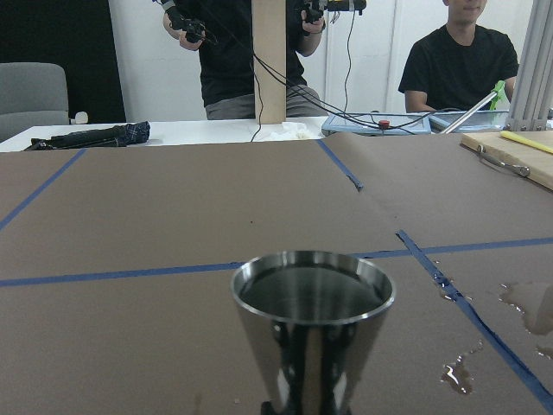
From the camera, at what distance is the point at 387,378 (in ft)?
0.77

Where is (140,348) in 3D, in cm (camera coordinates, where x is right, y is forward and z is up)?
(-8.8, 25.8, -8.9)

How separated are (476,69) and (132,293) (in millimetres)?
1873

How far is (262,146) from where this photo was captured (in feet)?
2.26

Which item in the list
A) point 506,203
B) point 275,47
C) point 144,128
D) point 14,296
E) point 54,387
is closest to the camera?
point 54,387

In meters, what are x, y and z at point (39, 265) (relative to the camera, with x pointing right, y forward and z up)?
(-0.208, 0.350, -0.049)

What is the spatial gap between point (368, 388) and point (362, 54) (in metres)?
2.60

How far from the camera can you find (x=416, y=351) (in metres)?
0.25

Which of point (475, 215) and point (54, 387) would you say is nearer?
point (54, 387)

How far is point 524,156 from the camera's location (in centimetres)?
56.2

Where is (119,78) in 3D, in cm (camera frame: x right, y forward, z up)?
(-91.2, 232.8, 76.2)

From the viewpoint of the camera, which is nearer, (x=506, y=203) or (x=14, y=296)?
(x=14, y=296)

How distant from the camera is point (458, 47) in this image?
1.75 m

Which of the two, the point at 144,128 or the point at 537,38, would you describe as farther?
the point at 144,128

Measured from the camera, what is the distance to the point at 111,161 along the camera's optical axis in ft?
2.02

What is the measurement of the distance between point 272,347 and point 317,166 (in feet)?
1.47

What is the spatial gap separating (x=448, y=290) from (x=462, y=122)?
938 millimetres

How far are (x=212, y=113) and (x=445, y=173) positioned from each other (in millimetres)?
1142

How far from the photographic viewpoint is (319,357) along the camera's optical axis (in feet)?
0.51

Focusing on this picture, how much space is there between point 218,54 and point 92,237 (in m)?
1.25

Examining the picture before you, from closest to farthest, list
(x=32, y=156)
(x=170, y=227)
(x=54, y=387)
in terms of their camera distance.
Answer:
(x=54, y=387), (x=170, y=227), (x=32, y=156)

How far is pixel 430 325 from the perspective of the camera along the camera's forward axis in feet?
0.91

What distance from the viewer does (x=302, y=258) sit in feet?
0.67
